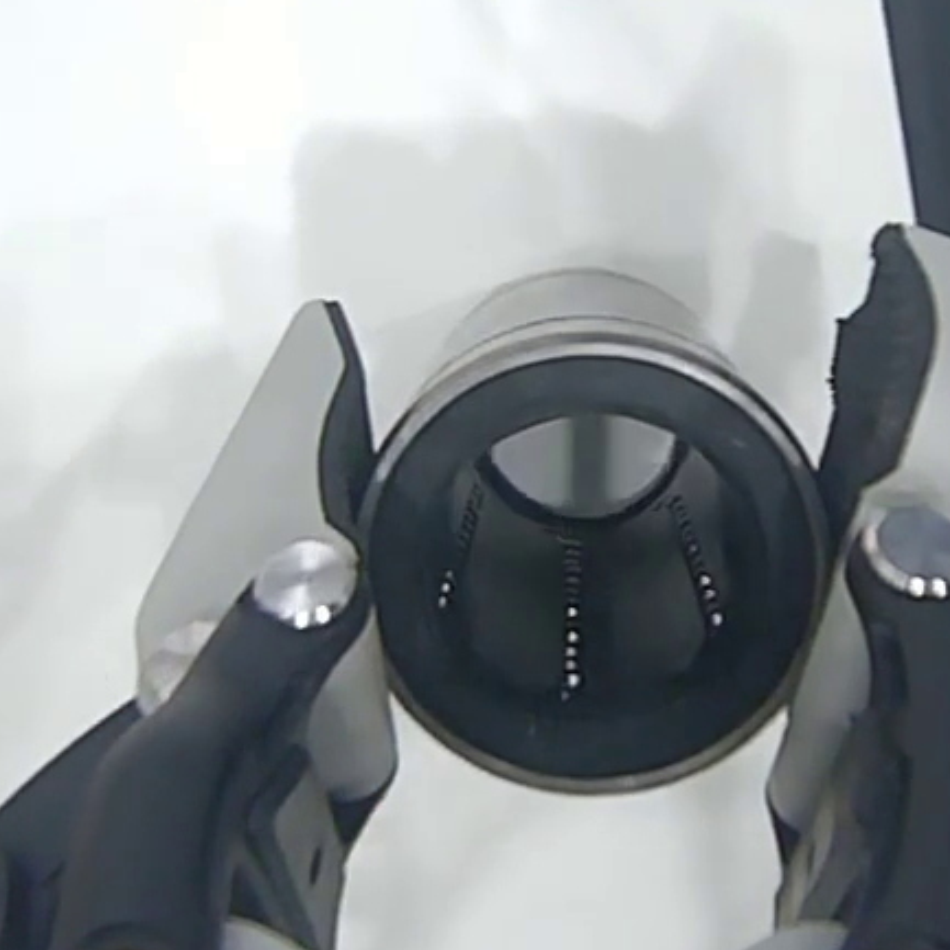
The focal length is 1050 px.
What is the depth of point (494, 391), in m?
0.106
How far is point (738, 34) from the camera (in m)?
0.171
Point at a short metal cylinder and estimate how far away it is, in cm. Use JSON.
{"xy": [621, 643], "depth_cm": 12.3}
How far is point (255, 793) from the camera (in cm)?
8.0
